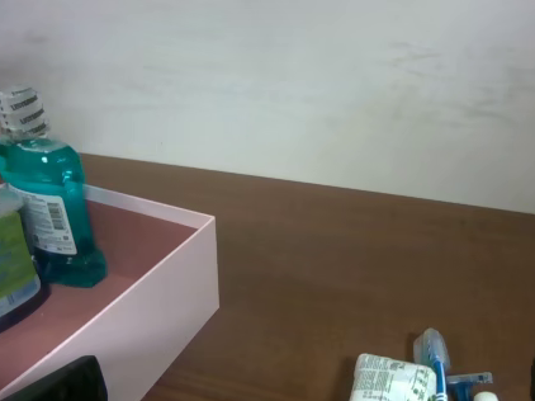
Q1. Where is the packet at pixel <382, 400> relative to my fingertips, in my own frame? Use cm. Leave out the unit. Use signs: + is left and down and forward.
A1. [-4.9, 13.1, 11.4]

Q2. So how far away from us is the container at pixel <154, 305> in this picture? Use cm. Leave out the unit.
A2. 26.5

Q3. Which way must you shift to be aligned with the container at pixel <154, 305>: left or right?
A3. left

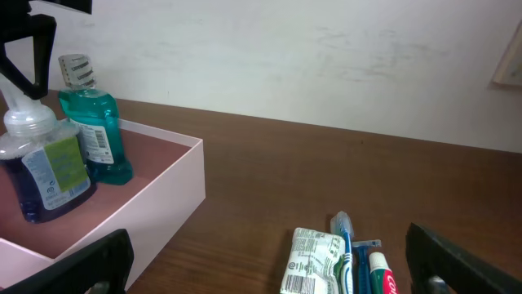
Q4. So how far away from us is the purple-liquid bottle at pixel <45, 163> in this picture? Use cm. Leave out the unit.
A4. 27.7

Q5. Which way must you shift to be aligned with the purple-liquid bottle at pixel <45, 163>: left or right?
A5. left

